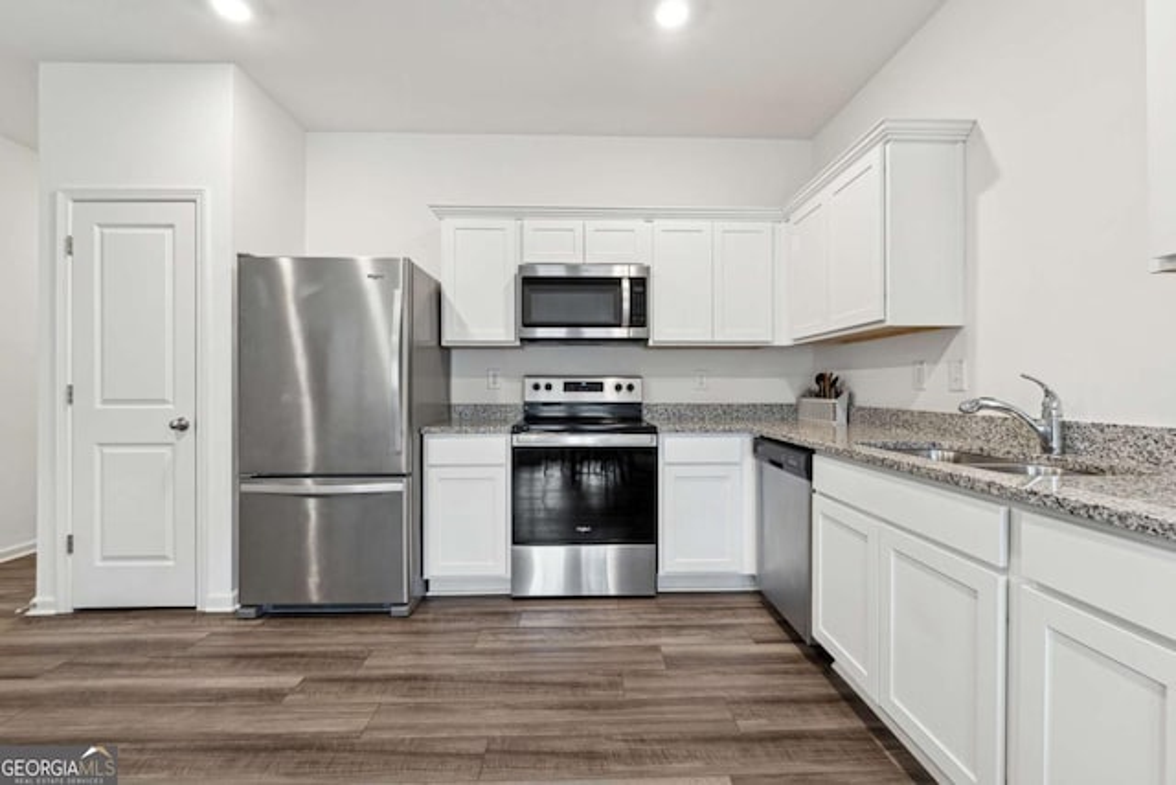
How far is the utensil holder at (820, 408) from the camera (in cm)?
332.0
